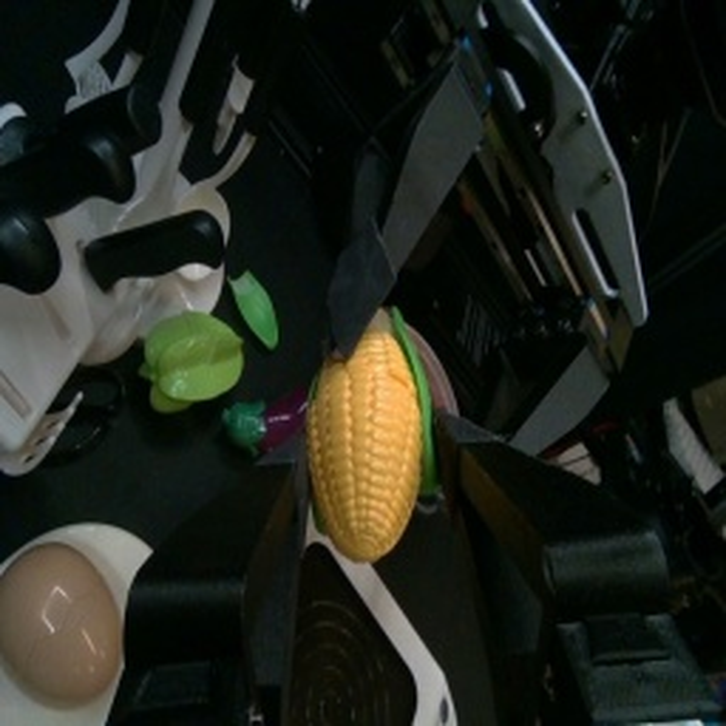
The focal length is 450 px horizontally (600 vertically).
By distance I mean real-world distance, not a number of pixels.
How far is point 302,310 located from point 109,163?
0.278 meters

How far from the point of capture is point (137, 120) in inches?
5.25

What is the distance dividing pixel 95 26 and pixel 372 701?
437mm

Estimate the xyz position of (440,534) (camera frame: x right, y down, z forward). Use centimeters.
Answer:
(7.2, 11.8, 41.5)

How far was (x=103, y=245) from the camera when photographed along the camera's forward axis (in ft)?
0.555

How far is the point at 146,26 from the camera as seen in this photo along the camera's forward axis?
21.1cm

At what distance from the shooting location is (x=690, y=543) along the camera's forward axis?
23.35 inches

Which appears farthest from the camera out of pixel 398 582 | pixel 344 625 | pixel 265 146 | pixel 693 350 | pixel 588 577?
pixel 693 350

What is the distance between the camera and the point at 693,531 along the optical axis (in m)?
0.597

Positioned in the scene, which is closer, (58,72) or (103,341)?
(103,341)

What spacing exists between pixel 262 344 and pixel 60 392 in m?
0.200

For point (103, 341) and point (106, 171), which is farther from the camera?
point (103, 341)

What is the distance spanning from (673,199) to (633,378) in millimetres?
250

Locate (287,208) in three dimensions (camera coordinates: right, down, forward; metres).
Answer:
(-0.076, -0.118, 0.442)

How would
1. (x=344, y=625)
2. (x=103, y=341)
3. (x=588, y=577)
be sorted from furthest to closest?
(x=344, y=625) → (x=103, y=341) → (x=588, y=577)

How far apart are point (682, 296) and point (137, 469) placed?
0.706 m

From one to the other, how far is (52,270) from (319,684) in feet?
0.707

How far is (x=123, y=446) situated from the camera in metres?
0.262

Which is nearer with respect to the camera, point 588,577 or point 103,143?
point 588,577

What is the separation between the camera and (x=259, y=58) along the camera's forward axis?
0.229m

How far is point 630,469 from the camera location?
27.46 inches

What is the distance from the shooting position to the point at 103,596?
0.654 feet

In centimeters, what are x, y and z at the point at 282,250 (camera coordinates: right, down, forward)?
(-7.6, -8.1, 41.5)
